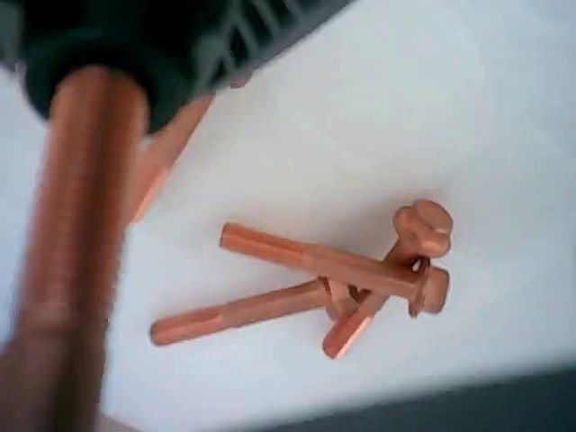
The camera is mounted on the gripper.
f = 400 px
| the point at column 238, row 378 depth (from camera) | 20.2cm |
